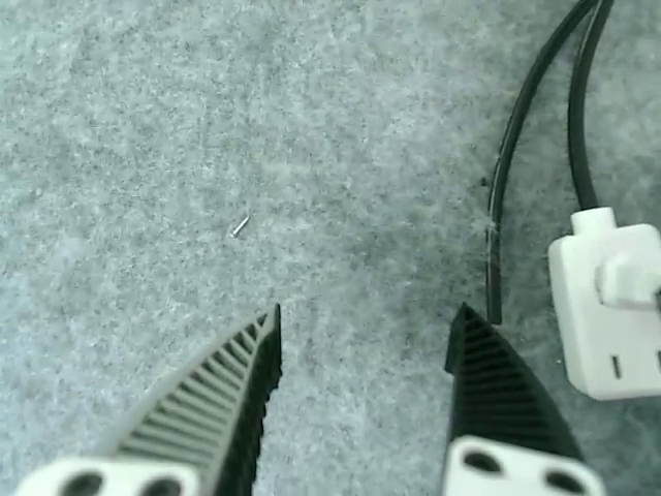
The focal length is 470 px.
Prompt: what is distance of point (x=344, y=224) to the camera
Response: Approximately 165 mm

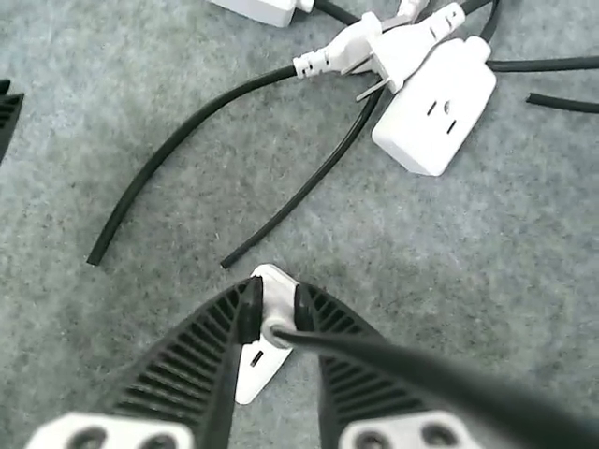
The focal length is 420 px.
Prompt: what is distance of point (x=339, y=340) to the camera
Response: Approximately 94 mm

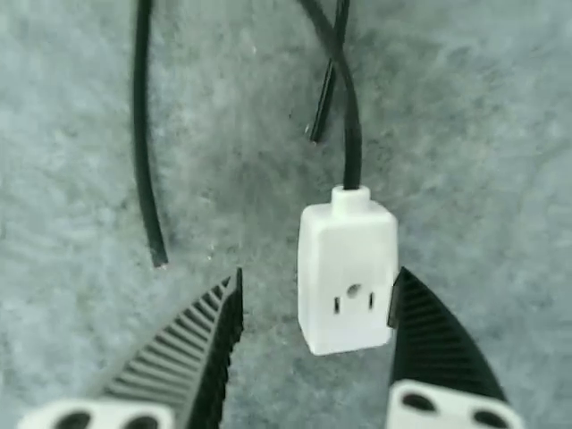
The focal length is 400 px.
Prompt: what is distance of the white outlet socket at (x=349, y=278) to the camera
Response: Approximately 124 mm

